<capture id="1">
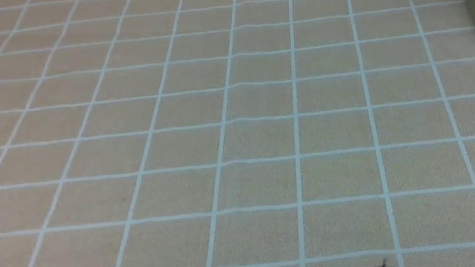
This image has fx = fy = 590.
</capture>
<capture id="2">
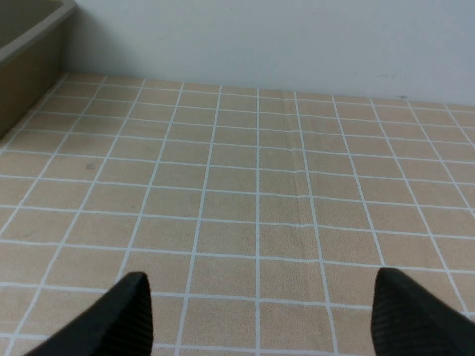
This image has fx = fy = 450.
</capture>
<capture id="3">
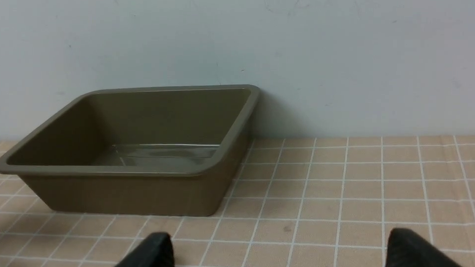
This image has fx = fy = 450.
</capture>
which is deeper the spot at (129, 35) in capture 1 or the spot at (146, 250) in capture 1 spot at (129, 35) in capture 1
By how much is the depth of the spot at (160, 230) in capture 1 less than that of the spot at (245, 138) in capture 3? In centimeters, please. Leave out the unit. 34.3
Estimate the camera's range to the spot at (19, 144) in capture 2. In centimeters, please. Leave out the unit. 44.2
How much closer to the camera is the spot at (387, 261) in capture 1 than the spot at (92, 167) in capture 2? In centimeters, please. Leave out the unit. 14.8
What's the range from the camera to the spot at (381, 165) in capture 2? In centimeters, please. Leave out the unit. 45.4
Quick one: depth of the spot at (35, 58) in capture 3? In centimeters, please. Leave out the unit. 75.5
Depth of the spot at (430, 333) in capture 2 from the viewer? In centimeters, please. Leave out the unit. 8.6
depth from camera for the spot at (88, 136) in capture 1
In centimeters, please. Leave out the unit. 39.0
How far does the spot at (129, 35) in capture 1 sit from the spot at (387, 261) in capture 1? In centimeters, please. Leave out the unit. 29.8
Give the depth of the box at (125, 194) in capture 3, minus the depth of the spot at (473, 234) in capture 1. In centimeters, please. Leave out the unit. 28.8
